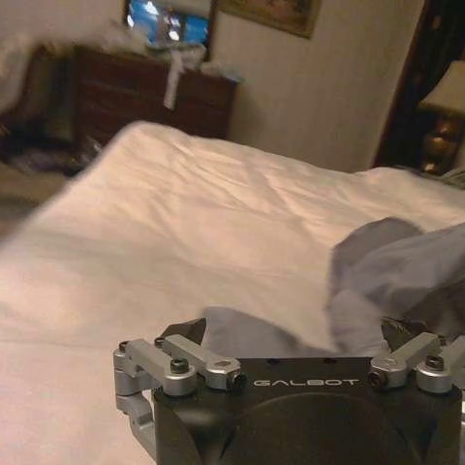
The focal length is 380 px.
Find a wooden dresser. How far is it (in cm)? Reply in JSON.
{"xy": [120, 89], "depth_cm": 284.5}
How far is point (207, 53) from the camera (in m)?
3.31
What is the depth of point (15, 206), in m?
2.08
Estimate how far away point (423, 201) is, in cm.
141.0
